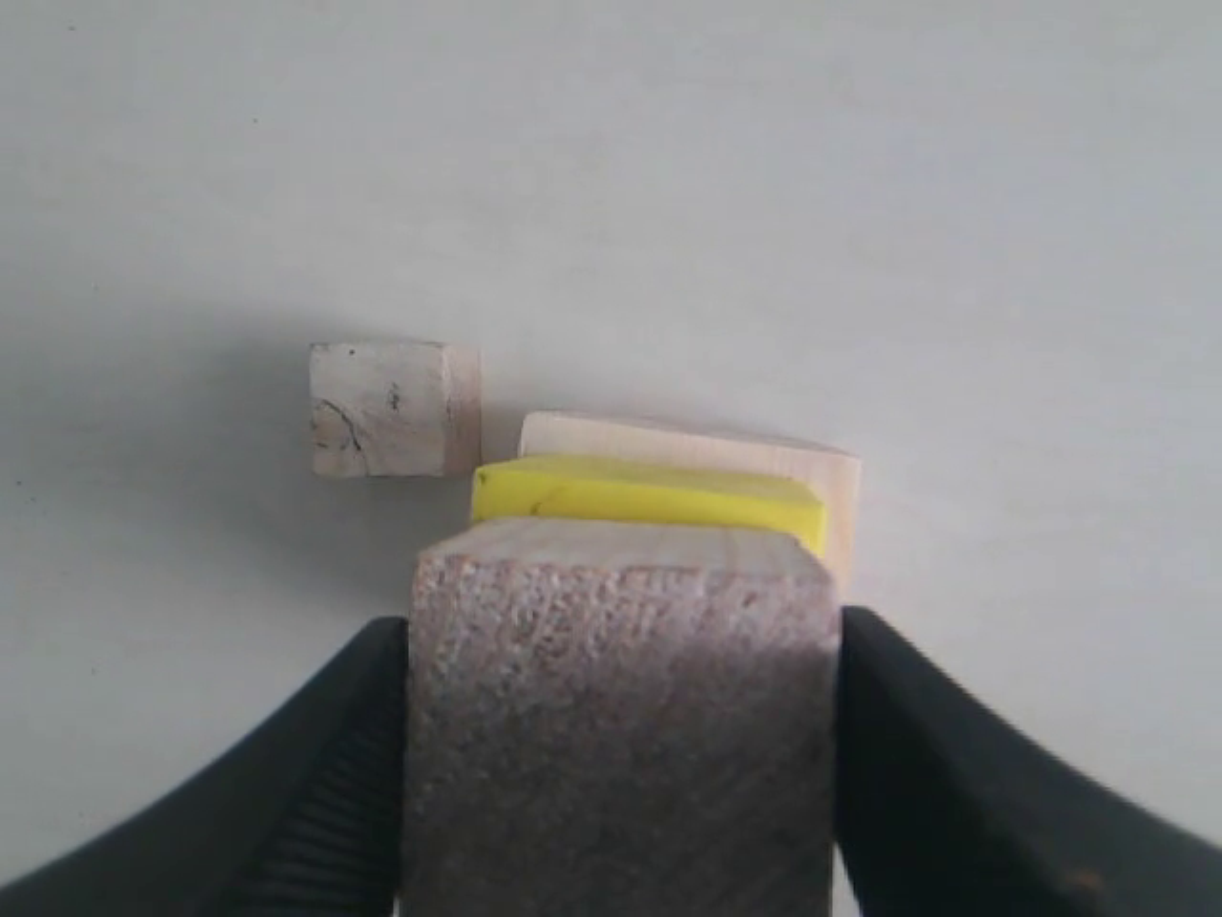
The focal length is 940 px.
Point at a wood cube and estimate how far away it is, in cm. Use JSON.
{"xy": [634, 702], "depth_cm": 9.4}
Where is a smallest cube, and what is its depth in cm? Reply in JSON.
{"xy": [396, 402], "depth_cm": 27.4}
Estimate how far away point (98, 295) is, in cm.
33.2
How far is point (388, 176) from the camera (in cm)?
31.6
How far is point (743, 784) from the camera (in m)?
0.08
